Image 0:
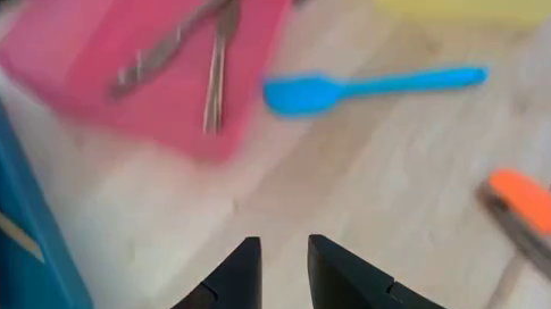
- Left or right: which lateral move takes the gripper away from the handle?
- Left.
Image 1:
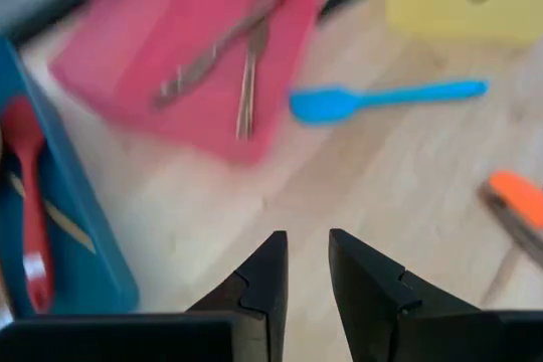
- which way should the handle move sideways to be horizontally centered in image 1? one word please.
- Left.
